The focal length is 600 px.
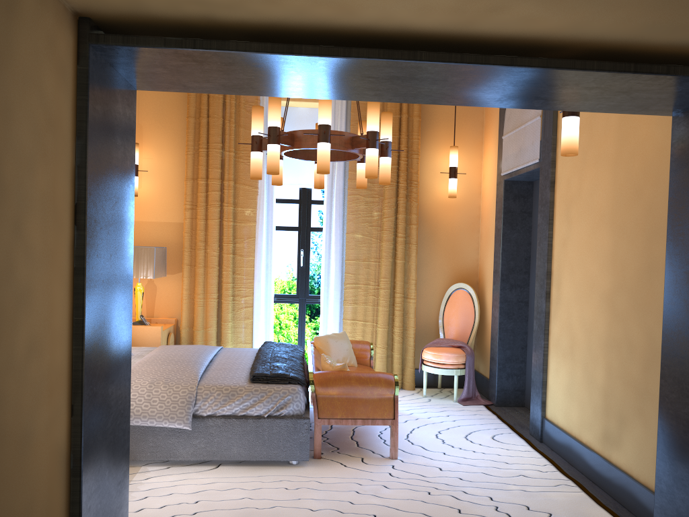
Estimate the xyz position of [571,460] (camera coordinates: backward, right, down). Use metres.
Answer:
(-4.14, 1.57, 1.31)

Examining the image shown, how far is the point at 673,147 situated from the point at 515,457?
243cm

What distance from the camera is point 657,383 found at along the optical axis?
320cm

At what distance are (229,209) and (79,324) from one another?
161 inches

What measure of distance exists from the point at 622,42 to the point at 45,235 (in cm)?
203

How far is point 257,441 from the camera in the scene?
12.8 ft

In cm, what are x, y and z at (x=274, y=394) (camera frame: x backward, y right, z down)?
(-392, -46, 81)

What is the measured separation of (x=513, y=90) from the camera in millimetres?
2429

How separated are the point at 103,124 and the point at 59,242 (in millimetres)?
518

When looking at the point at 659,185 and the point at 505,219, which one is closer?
the point at 659,185

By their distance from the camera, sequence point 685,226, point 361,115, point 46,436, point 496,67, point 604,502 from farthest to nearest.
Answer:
1. point 361,115
2. point 604,502
3. point 685,226
4. point 496,67
5. point 46,436

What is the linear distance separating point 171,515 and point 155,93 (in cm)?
447

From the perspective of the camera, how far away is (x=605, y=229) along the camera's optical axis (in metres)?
3.80

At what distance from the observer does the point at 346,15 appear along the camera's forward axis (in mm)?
1941

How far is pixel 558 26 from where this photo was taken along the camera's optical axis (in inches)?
77.9

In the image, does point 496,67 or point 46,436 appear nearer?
point 46,436

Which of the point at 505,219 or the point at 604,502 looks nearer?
the point at 604,502

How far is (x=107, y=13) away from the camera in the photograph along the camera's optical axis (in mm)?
1980

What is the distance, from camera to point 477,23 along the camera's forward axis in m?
1.98

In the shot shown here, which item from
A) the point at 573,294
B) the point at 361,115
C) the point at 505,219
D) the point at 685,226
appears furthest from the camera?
the point at 361,115

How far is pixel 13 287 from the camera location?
5.32ft

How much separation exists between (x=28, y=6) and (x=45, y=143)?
0.38 meters

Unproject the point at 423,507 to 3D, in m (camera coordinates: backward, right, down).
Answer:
(-3.35, 0.44, 1.33)
